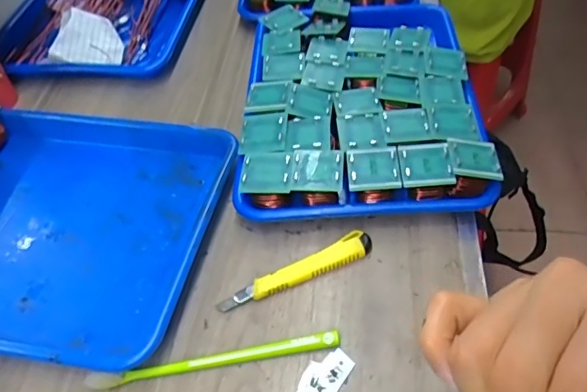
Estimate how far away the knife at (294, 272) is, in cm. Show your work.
Edge pixels: (219, 311), (370, 237)
Real size across the view ≈ 14.5 cm
Size in pixels = √((370 - 219)² + (311 - 237)²) = 168 px
Focal length ≈ 480 px
Distance from the camera = focal length × real size / size in pixels = 480 × 14.5 / 168 = 41.4 cm
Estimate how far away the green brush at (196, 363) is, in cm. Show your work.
Edge pixels: (84, 383), (340, 338)
Real size across the view ≈ 19.9 cm
Size in pixels = √((340 - 84)² + (383 - 338)²) = 260 px
Distance from the camera = focal length × real size / size in pixels = 480 × 19.9 / 260 = 36.7 cm
